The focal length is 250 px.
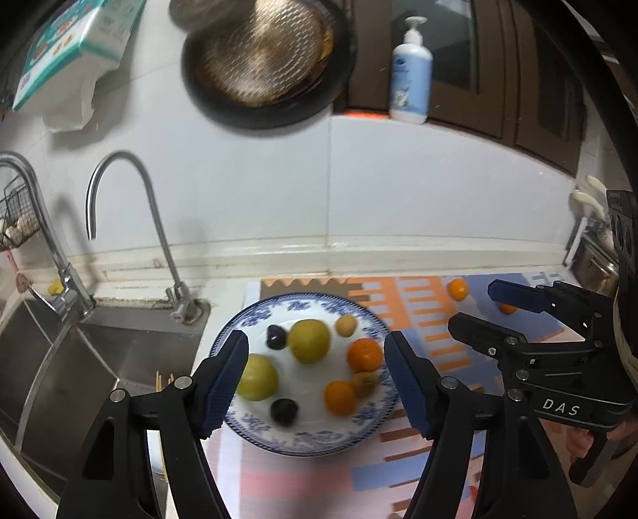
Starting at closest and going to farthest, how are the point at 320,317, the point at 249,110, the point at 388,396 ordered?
1. the point at 388,396
2. the point at 249,110
3. the point at 320,317

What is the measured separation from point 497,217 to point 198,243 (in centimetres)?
55.9

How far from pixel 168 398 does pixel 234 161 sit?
32.1 centimetres

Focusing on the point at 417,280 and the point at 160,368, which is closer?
the point at 160,368

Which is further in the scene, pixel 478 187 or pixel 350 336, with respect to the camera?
pixel 478 187

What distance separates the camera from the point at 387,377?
23.9 cm

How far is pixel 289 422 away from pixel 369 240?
0.981 ft

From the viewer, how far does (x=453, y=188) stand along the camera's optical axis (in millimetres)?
347

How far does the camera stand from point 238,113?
0.811 feet

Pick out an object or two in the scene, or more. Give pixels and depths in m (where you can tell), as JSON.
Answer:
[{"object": "blue-patterned white plate", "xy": [255, 319], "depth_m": 0.309}, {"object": "tissue pack", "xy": [72, 44]}, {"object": "dark pan", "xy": [263, 60]}, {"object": "pump bottle", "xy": [411, 72], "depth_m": 0.244}, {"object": "steel sink", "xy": [80, 359]}]

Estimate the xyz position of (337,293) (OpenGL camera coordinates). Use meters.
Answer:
(0.032, -0.033, -0.363)

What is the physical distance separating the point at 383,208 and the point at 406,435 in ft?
1.031

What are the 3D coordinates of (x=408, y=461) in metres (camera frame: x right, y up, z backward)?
(0.086, -0.178, -0.167)

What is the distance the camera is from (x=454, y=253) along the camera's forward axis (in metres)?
0.405

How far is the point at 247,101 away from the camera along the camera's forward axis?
23.1 centimetres

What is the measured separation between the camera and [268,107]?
242 mm

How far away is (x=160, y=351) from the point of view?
287mm

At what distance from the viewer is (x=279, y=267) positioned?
1.306 feet
